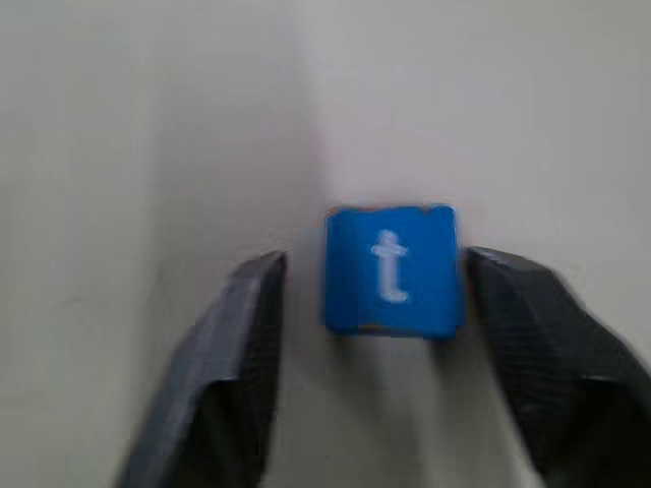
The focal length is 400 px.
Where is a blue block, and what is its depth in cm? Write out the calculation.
Position in the image: (392, 284)
Endpoints: (324, 271), (459, 271)
Span in pixels = 459 − 324 = 135 px
Real span ≈ 3.2 cm
Distance from the camera = focal length × real span / span in pixels = 400 × 3.2 / 135 = 9.5 cm
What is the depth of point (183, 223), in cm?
11.5
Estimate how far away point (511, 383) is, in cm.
7.7
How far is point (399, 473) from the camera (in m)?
0.09
